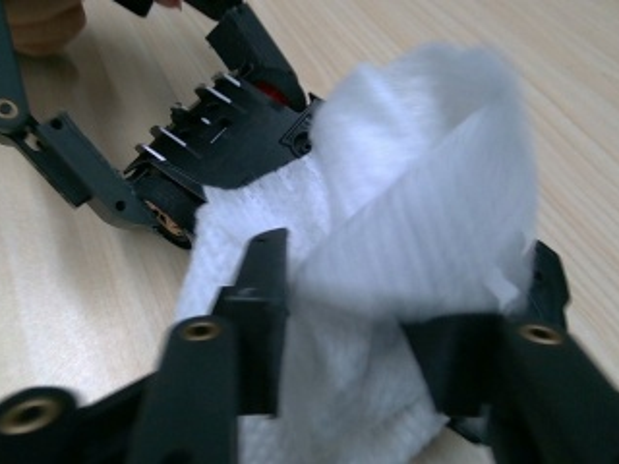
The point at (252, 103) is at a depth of 14.2 cm.
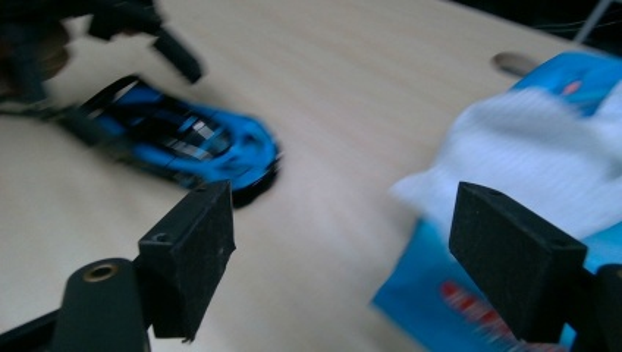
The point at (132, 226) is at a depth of 20.6 cm.
